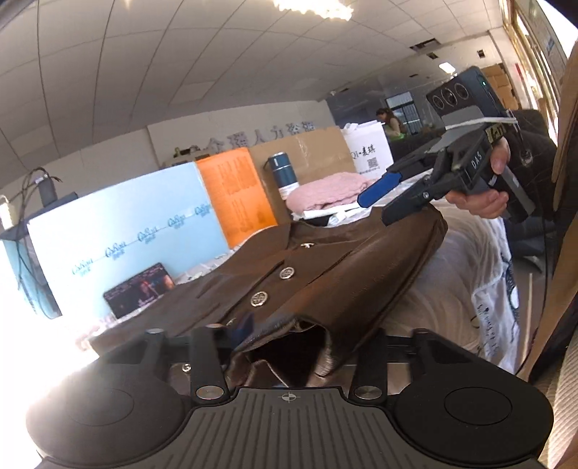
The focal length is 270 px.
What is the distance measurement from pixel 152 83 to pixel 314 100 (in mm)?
4205

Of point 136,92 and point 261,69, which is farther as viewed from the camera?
point 261,69

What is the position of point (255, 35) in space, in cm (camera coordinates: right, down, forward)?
(-40.1, -243.1, 234.6)

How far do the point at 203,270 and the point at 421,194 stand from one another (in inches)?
20.31

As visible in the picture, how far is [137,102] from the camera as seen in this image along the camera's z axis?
2732 mm

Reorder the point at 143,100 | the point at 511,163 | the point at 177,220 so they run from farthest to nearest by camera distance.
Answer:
the point at 143,100, the point at 177,220, the point at 511,163

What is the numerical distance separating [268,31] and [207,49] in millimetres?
735

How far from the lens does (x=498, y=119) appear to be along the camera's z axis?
0.549ft

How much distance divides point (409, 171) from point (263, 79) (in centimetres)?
443.8

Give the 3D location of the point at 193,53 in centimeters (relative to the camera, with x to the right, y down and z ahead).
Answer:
(-107.3, -215.4, 226.5)

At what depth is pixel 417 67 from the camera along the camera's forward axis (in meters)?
4.255

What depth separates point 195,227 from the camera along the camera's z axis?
2.117 feet

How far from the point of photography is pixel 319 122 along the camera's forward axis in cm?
583.1

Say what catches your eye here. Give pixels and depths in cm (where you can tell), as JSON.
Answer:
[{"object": "brown leather jacket", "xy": [325, 274]}, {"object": "blue bottle", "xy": [283, 177], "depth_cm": 79.5}, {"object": "folded pink sweater", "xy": [328, 189], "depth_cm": 61.7}]

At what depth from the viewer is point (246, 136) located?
474.1cm

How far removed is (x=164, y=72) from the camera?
2.372m

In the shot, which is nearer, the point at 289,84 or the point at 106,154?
the point at 106,154

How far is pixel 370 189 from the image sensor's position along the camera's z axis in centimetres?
28.5
